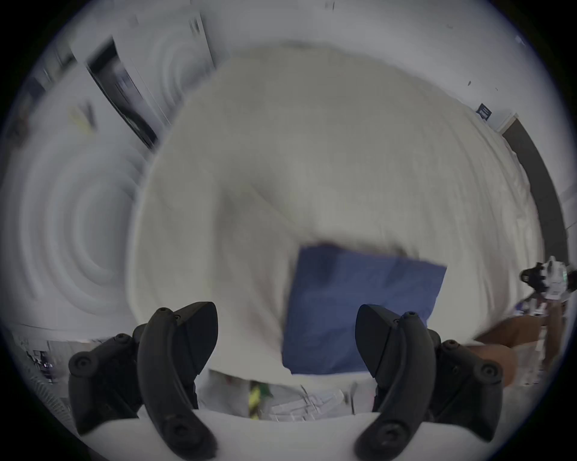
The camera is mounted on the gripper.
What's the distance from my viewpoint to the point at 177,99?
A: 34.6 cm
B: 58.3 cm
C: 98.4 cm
A
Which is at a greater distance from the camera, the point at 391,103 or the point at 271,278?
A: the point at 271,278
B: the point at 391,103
B
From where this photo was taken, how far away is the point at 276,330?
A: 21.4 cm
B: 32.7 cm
A
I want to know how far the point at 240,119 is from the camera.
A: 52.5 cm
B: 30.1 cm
B
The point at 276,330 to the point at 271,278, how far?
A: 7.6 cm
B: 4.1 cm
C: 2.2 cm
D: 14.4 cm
A
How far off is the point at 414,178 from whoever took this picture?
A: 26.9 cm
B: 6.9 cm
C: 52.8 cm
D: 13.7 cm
A
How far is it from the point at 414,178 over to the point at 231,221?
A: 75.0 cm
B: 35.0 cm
B
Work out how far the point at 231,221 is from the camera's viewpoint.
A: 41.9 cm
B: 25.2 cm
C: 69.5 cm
B
